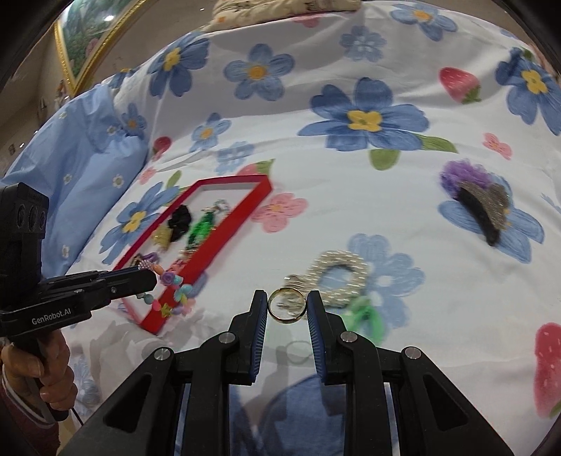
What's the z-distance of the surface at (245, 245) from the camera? ~27.3 cm
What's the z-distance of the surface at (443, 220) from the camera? ~19.6 cm
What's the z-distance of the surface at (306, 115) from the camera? ~45.4 cm
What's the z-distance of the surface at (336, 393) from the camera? ~11.2 cm
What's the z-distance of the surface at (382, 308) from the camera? ~16.6 cm
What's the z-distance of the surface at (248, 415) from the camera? ~11.0 cm
